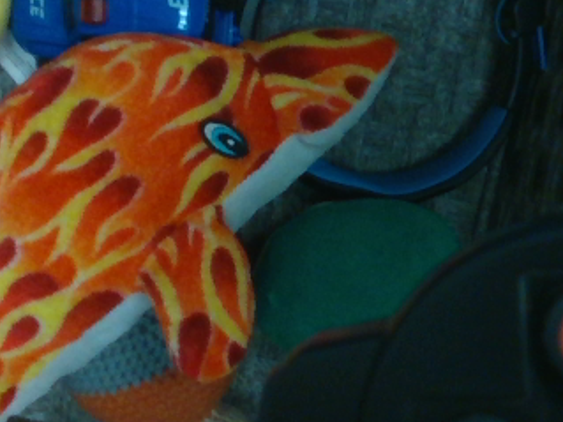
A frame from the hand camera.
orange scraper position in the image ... not in frame
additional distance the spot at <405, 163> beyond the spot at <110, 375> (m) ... 0.067
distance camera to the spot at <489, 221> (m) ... 0.482
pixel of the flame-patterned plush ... <96, 180>
